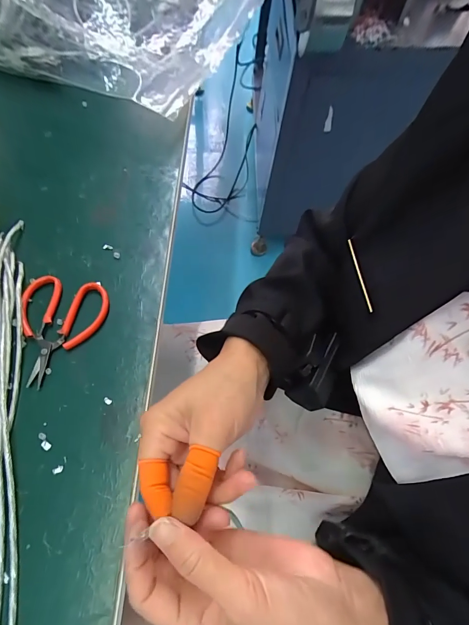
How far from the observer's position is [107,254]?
0.36 meters

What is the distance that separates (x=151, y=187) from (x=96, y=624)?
1.363 feet

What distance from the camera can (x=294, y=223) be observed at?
1281 mm

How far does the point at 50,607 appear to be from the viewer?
19.3 cm

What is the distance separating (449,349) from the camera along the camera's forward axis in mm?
221

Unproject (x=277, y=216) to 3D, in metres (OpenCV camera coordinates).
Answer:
(0.127, -0.300, 1.245)

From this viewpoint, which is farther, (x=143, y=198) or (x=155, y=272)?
(x=143, y=198)

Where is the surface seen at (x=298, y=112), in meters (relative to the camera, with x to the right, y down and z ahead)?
(0.132, -0.444, 0.904)

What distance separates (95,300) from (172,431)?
0.603 feet

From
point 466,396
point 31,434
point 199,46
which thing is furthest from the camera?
point 199,46

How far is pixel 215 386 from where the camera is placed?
0.701 feet

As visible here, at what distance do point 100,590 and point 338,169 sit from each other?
1.14 m

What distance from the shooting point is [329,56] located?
76.3 cm

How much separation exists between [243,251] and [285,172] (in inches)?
16.10

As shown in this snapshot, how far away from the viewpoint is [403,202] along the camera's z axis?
0.24m

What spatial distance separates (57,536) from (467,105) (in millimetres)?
372

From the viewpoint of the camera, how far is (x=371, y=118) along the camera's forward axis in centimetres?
96.0

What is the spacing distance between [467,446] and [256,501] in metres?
0.29

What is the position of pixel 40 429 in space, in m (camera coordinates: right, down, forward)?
(-0.167, 0.101, 0.256)

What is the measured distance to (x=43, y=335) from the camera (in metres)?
0.30

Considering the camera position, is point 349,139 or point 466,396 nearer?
point 466,396

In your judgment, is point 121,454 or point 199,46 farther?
point 199,46

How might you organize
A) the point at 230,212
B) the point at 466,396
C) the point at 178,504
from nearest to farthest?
the point at 178,504, the point at 466,396, the point at 230,212
